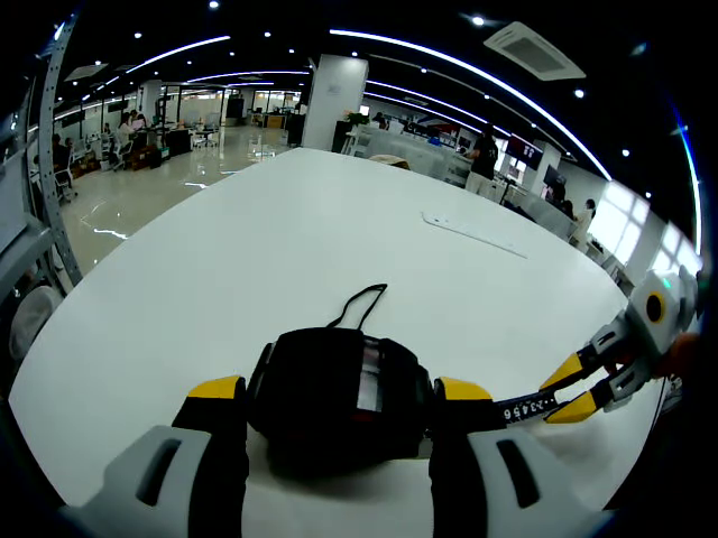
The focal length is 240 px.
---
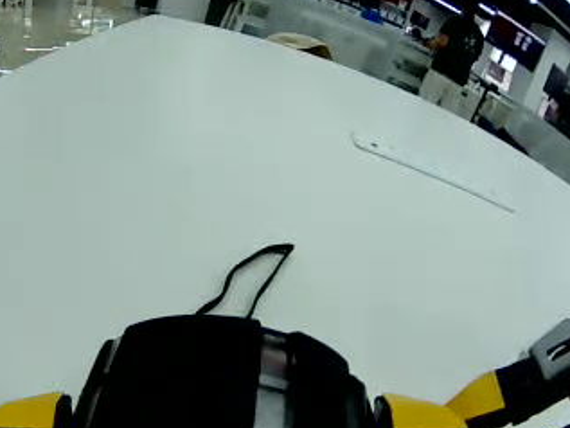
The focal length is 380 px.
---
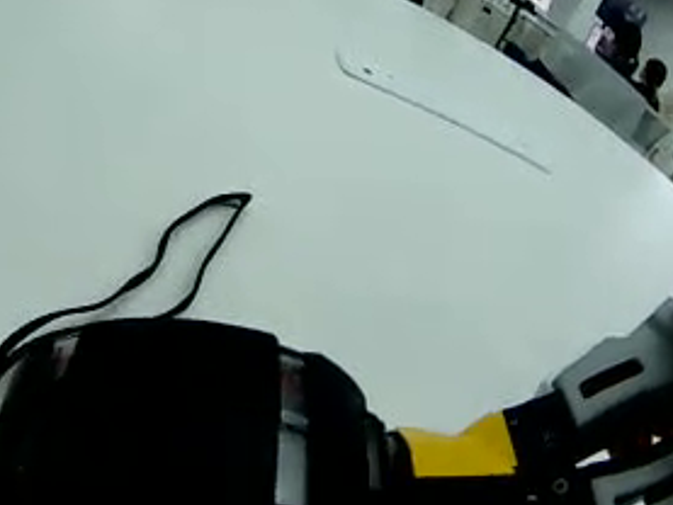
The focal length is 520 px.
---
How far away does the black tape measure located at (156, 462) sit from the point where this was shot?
The depth is 69 mm.
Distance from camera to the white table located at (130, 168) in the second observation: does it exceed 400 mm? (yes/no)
no
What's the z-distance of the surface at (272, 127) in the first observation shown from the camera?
Roughly 5253 mm.
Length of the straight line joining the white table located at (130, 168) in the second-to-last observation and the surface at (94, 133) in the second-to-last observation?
~63 mm
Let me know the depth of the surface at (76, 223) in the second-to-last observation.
Somewhere near 208 mm.
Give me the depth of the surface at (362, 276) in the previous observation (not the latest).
Roughly 268 mm.
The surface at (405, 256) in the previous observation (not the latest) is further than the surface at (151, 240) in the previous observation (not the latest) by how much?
Just about 88 mm.
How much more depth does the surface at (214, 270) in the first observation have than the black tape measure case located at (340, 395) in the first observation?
The surface at (214, 270) in the first observation is farther by 147 mm.
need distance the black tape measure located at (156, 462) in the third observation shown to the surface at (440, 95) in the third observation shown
roughly 569 mm
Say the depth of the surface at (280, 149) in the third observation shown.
That's 312 mm.
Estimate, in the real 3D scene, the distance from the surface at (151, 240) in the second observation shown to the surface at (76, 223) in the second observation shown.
Roughly 49 mm.
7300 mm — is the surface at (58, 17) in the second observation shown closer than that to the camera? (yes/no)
yes
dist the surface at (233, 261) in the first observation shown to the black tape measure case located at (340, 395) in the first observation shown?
I get 214 mm.
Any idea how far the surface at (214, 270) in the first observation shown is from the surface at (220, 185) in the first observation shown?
roughly 291 mm
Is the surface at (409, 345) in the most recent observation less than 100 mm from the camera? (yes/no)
no
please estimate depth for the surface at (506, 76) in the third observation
It's roughly 935 mm from the lens.
